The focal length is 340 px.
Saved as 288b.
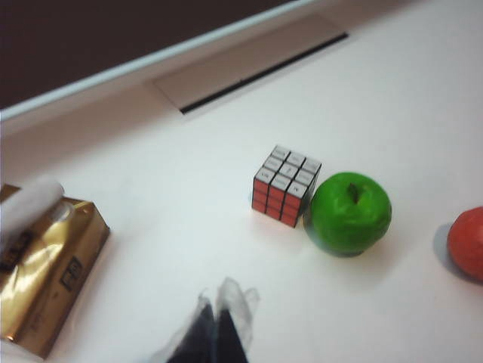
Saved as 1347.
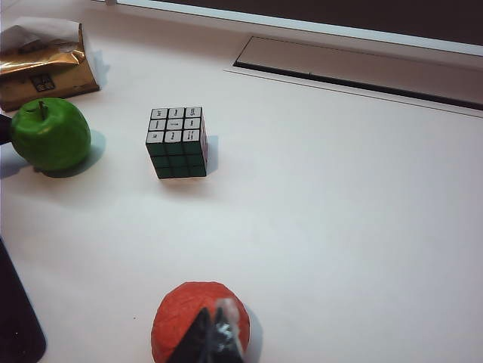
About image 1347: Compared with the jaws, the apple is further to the left in the image.
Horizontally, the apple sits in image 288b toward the right.
